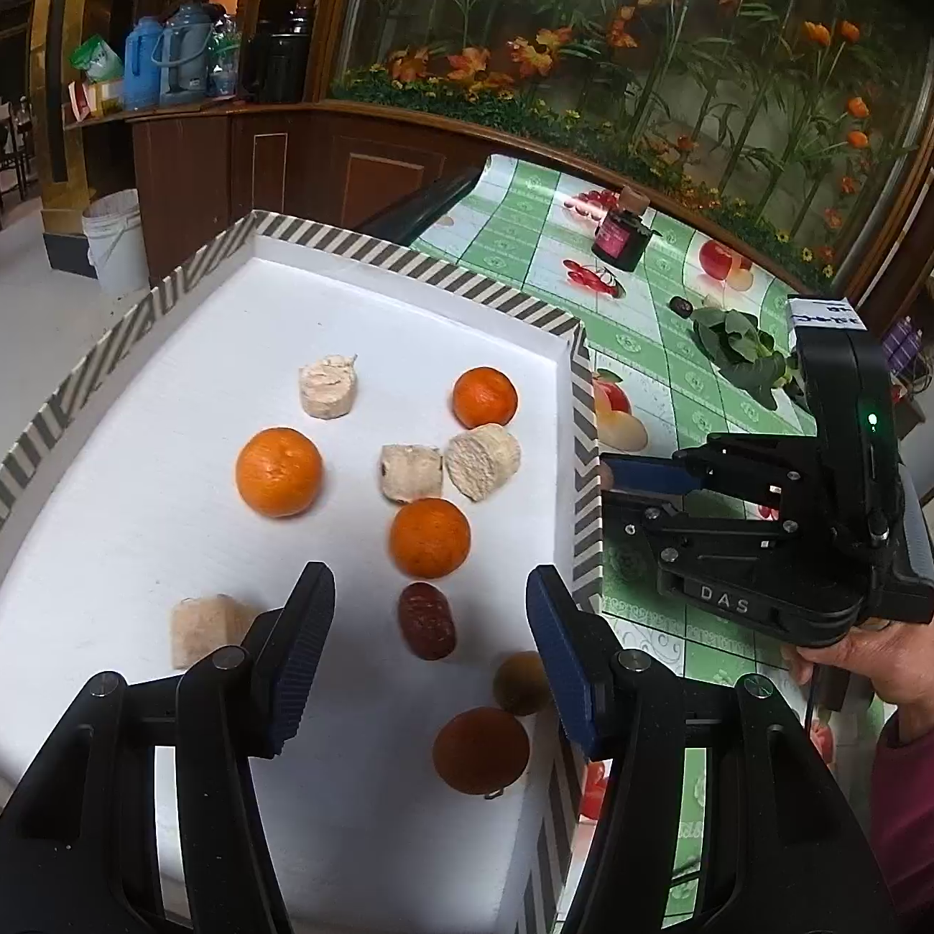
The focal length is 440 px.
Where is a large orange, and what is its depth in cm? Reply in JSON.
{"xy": [280, 462], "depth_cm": 15.2}
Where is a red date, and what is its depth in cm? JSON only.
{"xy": [424, 608], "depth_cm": 15.2}
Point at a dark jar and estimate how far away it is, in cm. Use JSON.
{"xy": [623, 238], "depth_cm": 40.4}
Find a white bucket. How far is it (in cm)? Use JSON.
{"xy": [112, 222], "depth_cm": 111.4}
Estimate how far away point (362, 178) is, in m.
1.108
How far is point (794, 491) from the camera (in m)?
0.147
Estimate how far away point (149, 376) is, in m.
0.186
